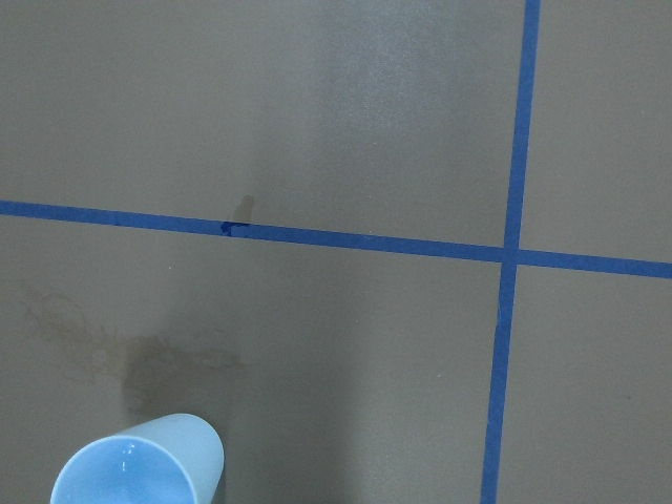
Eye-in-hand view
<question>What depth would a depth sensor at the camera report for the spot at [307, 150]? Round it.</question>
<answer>33 cm</answer>
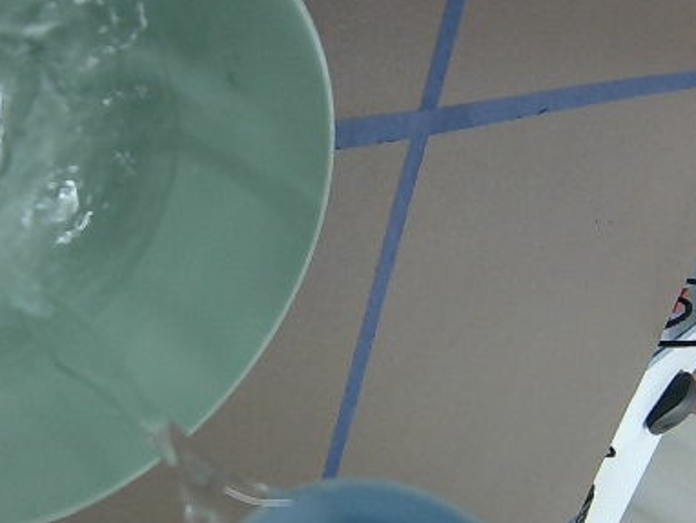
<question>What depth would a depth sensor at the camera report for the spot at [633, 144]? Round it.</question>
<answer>44 cm</answer>
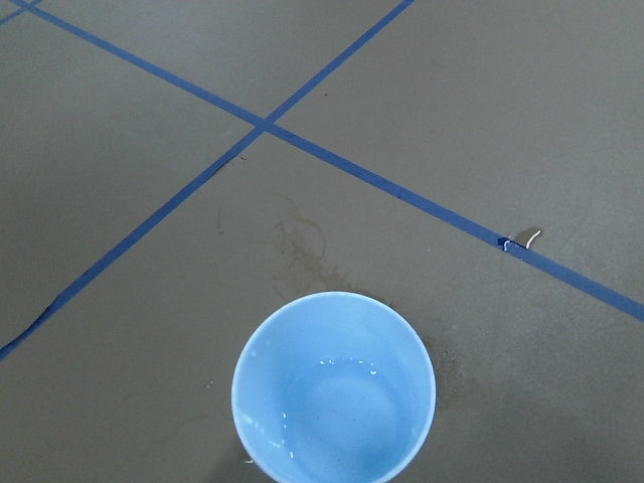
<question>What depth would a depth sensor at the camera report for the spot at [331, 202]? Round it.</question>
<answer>32 cm</answer>
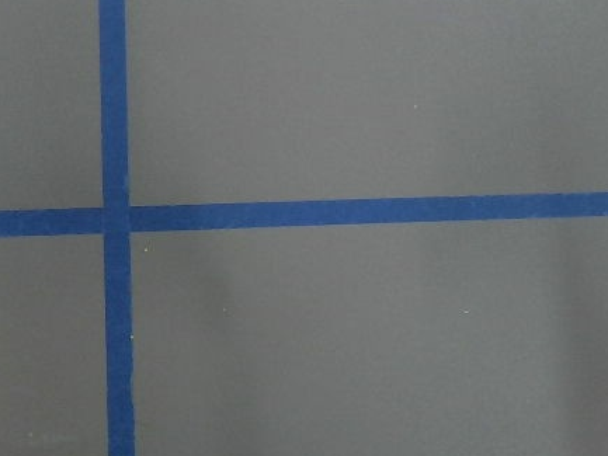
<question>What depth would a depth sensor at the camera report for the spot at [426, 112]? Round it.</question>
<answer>27 cm</answer>
